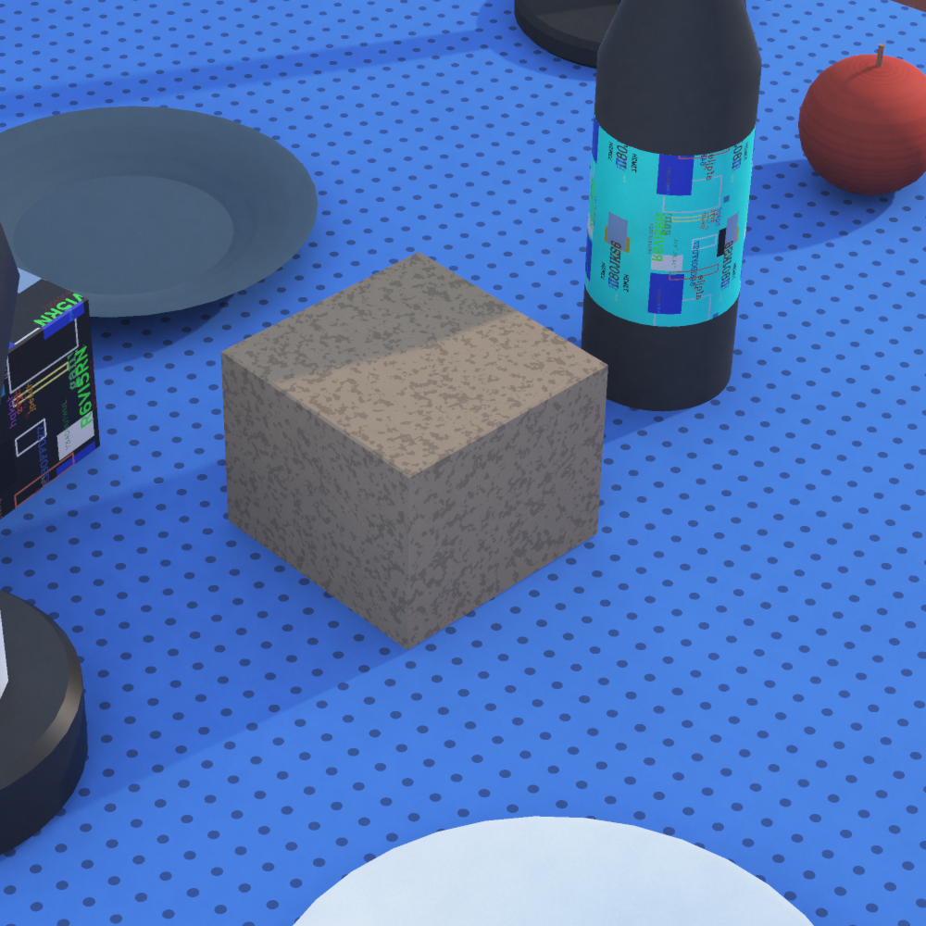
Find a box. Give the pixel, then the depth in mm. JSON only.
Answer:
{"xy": [413, 445], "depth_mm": 888}

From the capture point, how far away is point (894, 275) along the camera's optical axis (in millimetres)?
1113

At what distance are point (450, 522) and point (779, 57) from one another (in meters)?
0.44

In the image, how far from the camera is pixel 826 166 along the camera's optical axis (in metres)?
1.14

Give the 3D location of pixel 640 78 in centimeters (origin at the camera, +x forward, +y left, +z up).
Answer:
(95.2, -6.3, 13.7)

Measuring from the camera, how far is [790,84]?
1.24m

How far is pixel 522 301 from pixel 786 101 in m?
0.21

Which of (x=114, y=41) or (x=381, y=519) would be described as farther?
(x=114, y=41)

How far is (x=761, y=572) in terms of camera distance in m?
0.96

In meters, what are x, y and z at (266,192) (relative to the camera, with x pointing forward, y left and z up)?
(1.133, 0.083, 0.115)

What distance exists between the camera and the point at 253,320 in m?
1.08

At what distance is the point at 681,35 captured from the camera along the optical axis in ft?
3.09

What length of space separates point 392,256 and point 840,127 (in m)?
0.20

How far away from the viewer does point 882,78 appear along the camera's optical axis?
3.705 ft

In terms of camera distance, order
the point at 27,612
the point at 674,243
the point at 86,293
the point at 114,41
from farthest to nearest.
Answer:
the point at 114,41 > the point at 86,293 > the point at 674,243 > the point at 27,612

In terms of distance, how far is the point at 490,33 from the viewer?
1270mm

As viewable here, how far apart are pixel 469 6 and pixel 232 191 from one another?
209 millimetres

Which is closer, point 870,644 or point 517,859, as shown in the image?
point 517,859
